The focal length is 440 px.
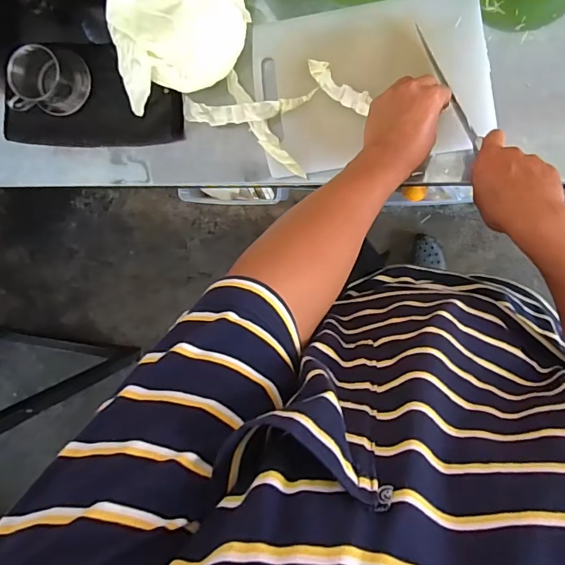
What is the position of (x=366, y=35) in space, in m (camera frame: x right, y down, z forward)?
(0.110, -0.324, 0.528)

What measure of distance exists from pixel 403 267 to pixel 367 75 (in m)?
0.255

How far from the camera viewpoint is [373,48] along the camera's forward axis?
0.524 metres

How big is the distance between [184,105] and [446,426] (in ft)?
1.760

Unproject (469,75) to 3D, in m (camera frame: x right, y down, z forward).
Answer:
(0.232, -0.258, 0.488)

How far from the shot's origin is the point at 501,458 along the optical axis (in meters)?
0.251

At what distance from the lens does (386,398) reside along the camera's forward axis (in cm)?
29.9

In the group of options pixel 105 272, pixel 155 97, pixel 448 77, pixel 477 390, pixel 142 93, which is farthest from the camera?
pixel 105 272

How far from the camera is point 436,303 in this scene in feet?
1.306

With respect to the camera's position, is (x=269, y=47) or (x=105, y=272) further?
(x=105, y=272)

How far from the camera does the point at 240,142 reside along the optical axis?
61.5cm

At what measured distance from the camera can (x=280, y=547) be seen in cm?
19.6

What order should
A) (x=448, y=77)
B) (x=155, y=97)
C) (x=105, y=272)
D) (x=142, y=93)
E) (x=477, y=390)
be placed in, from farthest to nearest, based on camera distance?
(x=105, y=272), (x=155, y=97), (x=142, y=93), (x=448, y=77), (x=477, y=390)

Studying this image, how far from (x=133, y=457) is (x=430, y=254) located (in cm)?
115.3

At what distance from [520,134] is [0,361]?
71.94 inches

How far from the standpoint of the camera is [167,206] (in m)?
1.491

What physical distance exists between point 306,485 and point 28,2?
609 millimetres

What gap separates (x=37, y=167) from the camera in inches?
28.49

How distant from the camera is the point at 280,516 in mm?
206

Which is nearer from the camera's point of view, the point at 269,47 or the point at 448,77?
the point at 448,77

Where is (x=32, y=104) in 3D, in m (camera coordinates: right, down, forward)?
(-0.340, -0.254, 0.649)

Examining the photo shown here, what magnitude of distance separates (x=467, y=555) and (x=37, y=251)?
1.911 meters

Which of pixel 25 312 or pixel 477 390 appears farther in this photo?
pixel 25 312
